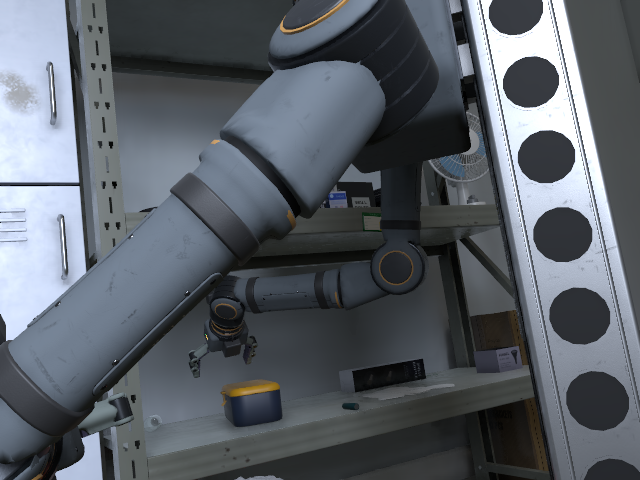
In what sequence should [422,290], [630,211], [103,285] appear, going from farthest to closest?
1. [630,211]
2. [422,290]
3. [103,285]

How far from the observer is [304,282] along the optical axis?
3.507ft

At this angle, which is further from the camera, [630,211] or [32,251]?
[630,211]

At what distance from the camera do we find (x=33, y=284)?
109.2cm

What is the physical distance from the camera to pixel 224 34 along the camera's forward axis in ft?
5.242

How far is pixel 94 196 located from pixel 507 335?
52.63 inches

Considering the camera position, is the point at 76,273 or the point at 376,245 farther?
the point at 376,245

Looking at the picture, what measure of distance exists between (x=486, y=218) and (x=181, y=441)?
87.2 centimetres

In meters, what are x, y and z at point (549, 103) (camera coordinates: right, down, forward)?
(0.251, -0.149, 0.665)

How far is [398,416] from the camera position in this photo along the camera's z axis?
4.145ft

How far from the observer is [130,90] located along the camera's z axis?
1787mm

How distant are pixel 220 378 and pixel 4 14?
105.4cm

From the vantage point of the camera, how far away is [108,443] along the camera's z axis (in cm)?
136.0

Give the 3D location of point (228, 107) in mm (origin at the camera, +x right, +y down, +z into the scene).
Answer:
(-290, -419, 1927)

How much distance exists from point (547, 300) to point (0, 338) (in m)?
0.513

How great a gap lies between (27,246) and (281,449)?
1.949 feet

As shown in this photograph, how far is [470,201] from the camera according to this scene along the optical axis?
1682mm

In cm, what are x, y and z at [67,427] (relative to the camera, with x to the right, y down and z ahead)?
(-13.0, 9.7, 31.4)

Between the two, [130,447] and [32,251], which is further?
[32,251]

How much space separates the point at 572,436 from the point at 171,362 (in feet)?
4.129

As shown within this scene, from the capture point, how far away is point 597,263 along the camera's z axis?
2.079 feet

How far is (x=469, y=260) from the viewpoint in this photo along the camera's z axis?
2.268m

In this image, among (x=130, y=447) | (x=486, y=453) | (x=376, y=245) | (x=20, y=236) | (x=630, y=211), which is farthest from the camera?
(x=630, y=211)
